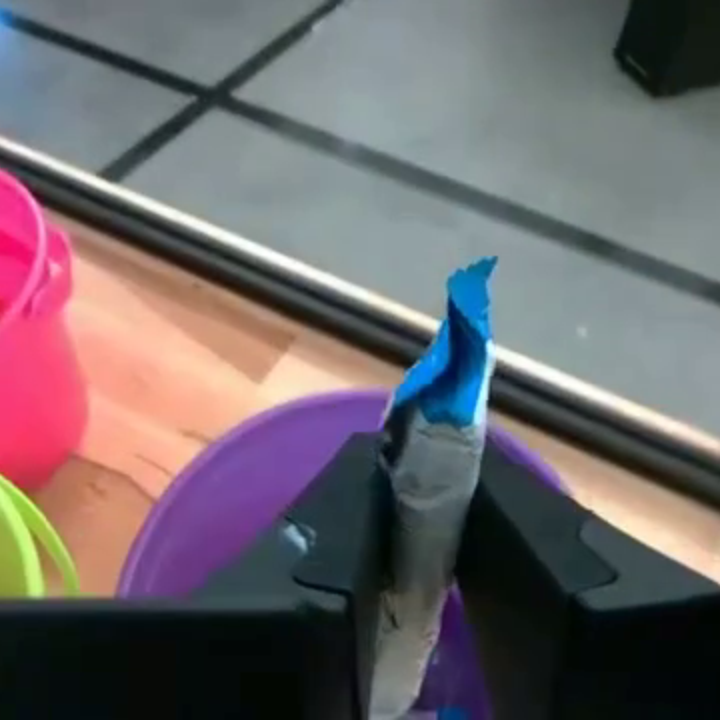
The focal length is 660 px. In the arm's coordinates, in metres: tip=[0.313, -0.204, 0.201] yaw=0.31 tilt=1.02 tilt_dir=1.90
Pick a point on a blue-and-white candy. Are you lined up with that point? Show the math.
Blue-and-white candy: at (443, 433)
Going straight down, the gripper lands at: (426, 467)
Offset right in the picture ≈ 0.000 m
Offset up in the picture ≈ -0.010 m, ignoring height (the point only appears above the landing spot because of the viewpoint)
Picture right, in the arm's axes = (cos(yaw), sin(yaw)) = (cos(0.31), sin(0.31)) = (0.952, 0.305)
Picture up, in the arm's axes = (-sin(yaw), cos(yaw)) = (-0.305, 0.952)
Move = offset right × picture right + offset up × picture up = 0.000 × (0.952, 0.305) + (-0.010) × (-0.305, 0.952) = (0.003, -0.010) m
Target = tip + move = (0.313, -0.204) + (0.003, -0.010) = (0.316, -0.214) m
Distance to move = √(0.003² + (-0.010)²) = 0.010 m
Lined up (within 0.02 m)? 0.010 < 0.02, so yes
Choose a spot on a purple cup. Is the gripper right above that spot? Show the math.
Purple cup: at (229, 509)
Going straight down, the gripper lands at: (426, 467)
Offset right in the picture ≈ -0.060 m
Offset up in the picture ≈ 0.045 m, ignoring height (the point only appears below the landing spot because of the viewpoint)
Picture right, in the arm's axes = (cos(yaw), sin(yaw)) = (cos(0.31), sin(0.31)) = (0.952, 0.305)
Picture up, in the arm's axes = (-sin(yaw), cos(yaw)) = (-0.305, 0.952)
Move = offset right × picture right + offset up × picture up = -0.060 × (0.952, 0.305) + 0.045 × (-0.305, 0.952) = (-0.071, 0.025) m
Target = tip + move = (0.313, -0.204) + (-0.071, 0.025) = (0.242, -0.179) m
Distance to move = √((-0.071)² + 0.025²) = 0.075 m
Lined up (within 0.02 m)? 0.075 ≥ 0.02, so no
